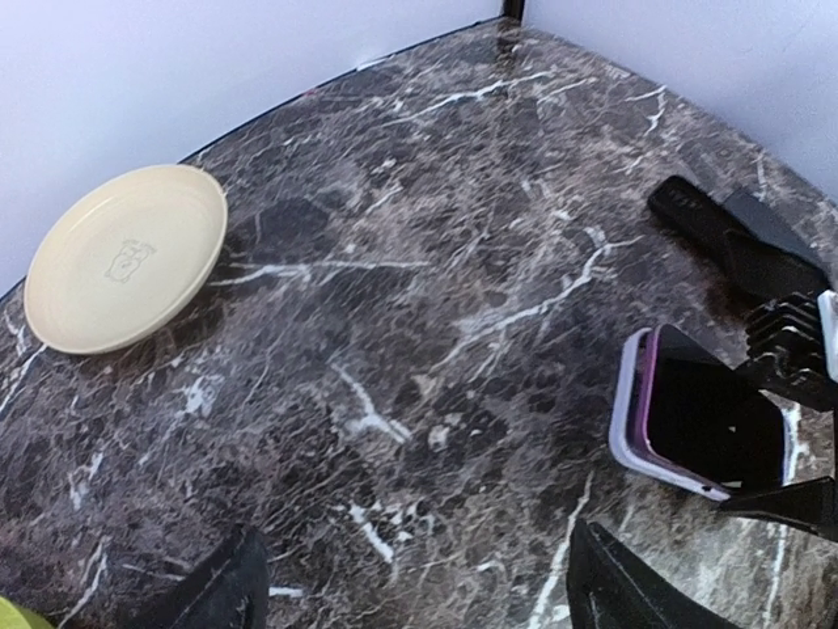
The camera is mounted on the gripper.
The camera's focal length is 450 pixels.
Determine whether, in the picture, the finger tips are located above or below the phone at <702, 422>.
below
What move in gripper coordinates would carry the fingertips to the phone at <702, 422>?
right: 14.9 cm, then down: 4.2 cm, then forward: 9.3 cm
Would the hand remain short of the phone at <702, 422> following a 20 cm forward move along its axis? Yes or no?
no
